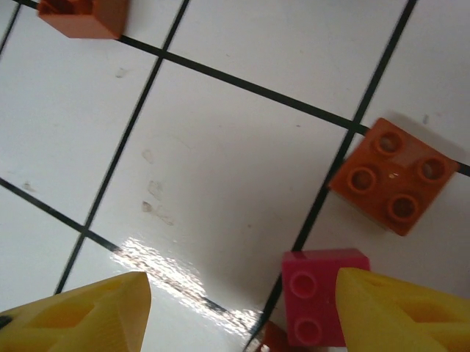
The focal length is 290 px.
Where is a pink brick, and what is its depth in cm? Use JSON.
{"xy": [311, 270], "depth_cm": 10.5}
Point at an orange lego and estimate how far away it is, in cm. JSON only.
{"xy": [393, 175], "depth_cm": 10.3}
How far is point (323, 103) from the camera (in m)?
0.128
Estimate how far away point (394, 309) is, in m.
0.064
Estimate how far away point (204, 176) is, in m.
0.138
